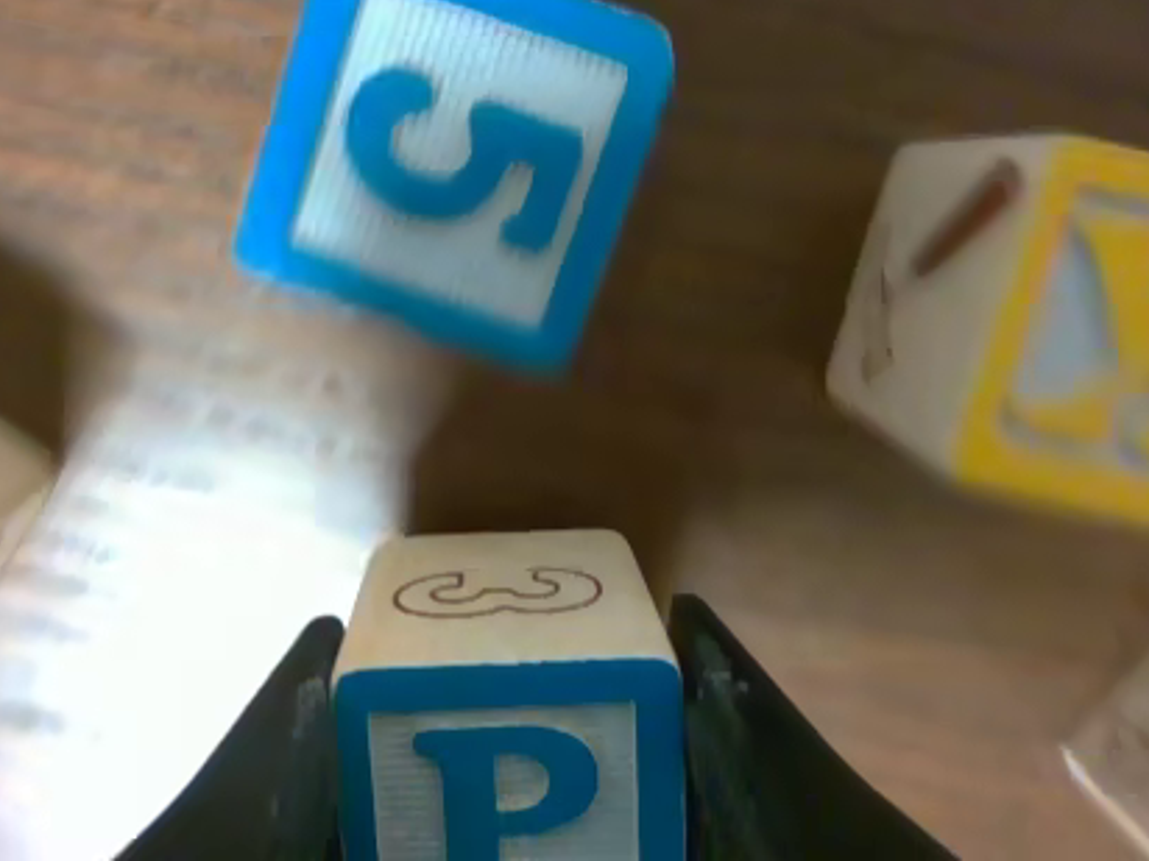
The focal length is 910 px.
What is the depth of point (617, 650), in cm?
7.6
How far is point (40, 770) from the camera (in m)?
0.121
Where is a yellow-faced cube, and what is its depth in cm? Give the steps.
Pixel: (1102, 330)
Edge pixels: (1062, 503), (1143, 153)
Size in the image = √((1143 − 1062)² + (503 − 153)²) = 359 px
Actual size ≈ 3.0 cm
Depth = focal length × actual size ÷ size in the image = 910 × 3.0 ÷ 359 = 7.6 cm
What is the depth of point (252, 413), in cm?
11.0
